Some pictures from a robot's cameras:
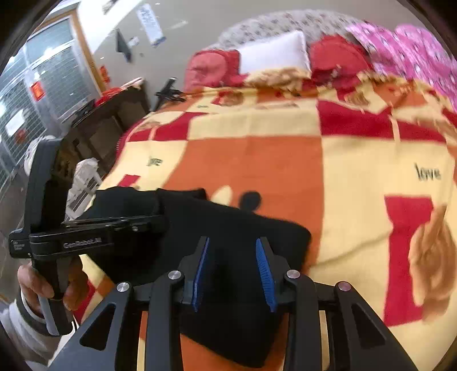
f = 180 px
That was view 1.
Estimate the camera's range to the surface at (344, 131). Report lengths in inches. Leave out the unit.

8.1

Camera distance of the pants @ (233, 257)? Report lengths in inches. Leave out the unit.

5.7

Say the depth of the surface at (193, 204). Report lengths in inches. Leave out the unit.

7.2

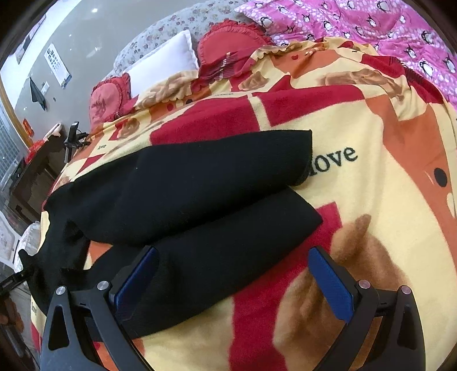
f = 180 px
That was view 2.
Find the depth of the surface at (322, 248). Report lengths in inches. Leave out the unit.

3.7

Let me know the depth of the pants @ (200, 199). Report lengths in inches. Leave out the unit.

5.4

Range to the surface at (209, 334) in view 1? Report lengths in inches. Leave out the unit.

4.3

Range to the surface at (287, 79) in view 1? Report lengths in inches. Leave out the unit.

22.1

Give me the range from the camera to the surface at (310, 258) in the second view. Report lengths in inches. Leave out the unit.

3.8

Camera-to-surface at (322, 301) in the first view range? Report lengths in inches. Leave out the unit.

2.4

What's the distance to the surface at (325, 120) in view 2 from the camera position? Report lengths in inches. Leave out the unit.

5.9

